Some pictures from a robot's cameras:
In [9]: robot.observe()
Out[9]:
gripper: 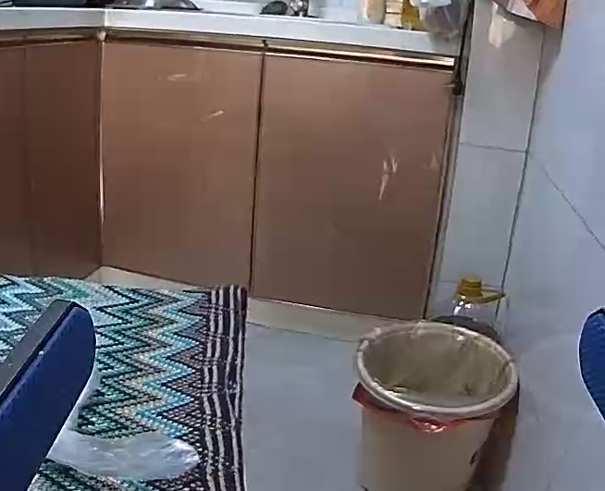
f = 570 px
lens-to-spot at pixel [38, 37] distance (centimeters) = 109.2
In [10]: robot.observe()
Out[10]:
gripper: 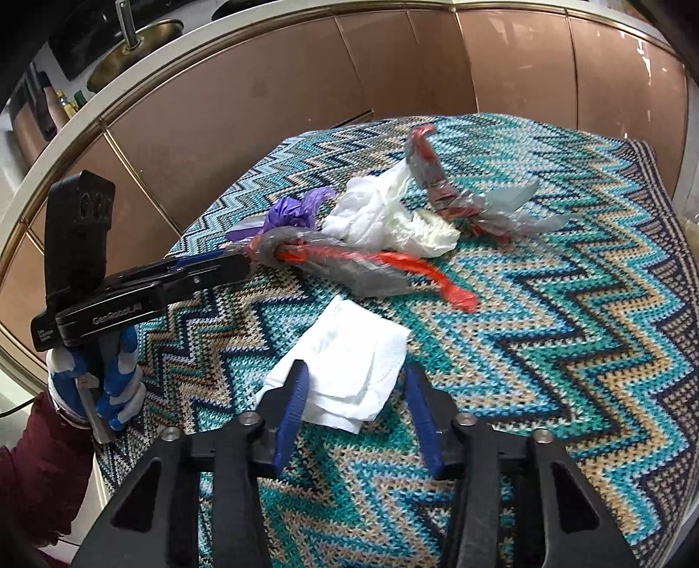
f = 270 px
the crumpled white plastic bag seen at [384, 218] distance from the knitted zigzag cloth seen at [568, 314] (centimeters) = 11.7
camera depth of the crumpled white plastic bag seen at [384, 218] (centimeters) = 15.0
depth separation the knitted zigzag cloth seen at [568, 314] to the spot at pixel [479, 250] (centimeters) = 4.4
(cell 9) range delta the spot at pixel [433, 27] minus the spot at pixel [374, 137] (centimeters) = -19.8
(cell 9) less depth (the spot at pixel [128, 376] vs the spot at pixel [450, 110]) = spot at pixel [128, 376]
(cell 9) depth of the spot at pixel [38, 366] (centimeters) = 9.2
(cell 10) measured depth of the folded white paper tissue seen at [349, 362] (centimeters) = 11.9
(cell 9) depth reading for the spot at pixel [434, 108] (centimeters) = 122.8
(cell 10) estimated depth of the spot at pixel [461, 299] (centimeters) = 13.8
